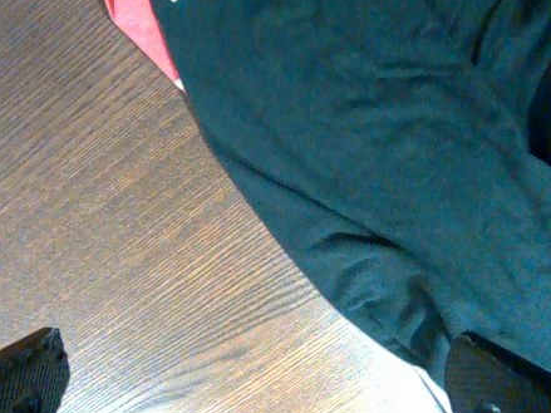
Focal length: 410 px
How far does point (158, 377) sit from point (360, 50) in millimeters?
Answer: 245 mm.
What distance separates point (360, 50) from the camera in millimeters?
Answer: 237 mm.
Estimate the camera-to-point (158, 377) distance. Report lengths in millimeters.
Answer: 273 mm.
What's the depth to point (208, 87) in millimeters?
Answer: 231 mm.
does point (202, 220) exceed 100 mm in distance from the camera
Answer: Yes.
